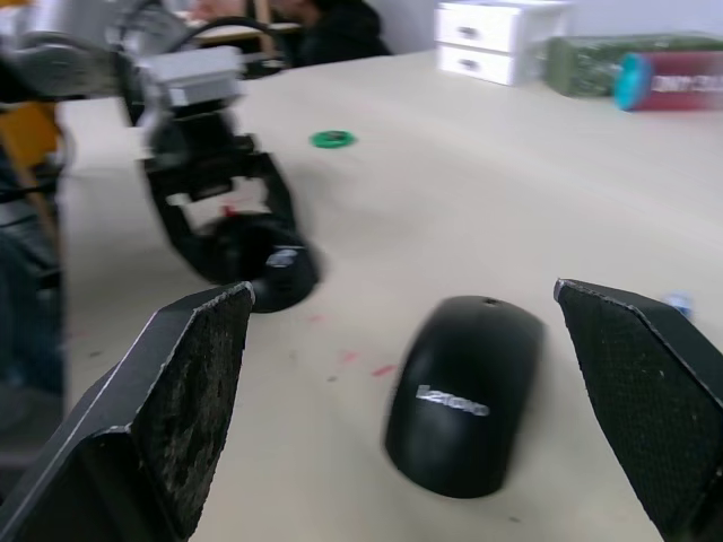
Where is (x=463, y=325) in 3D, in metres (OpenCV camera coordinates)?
(0.047, 0.027, 0.203)

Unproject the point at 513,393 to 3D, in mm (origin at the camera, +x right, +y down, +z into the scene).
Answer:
(60, 50, 173)

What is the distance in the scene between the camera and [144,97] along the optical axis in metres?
0.28

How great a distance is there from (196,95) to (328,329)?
0.15 m

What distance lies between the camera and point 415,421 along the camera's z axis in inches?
6.87

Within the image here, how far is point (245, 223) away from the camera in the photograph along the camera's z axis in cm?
28.2

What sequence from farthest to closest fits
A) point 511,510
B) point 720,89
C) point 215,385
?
point 720,89 → point 511,510 → point 215,385

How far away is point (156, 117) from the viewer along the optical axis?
10.81 inches

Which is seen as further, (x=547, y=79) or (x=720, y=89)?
(x=547, y=79)

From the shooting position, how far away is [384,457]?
18.0 centimetres

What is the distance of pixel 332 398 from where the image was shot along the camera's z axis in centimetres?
20.5

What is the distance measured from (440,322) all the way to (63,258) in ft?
0.91

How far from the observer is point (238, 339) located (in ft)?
0.30

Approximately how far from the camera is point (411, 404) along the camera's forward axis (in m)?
0.18

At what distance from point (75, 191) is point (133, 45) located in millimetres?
191

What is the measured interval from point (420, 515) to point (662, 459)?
114mm

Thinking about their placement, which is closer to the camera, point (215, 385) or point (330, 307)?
point (215, 385)

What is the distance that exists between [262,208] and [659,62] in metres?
0.48

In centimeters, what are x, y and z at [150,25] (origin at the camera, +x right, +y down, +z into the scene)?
(-14.2, -16.3, 29.6)

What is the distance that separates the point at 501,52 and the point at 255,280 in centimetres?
58.5

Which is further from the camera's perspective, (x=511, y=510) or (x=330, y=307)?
(x=330, y=307)

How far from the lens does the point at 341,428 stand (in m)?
0.19

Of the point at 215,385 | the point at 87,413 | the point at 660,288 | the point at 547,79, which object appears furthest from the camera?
the point at 547,79
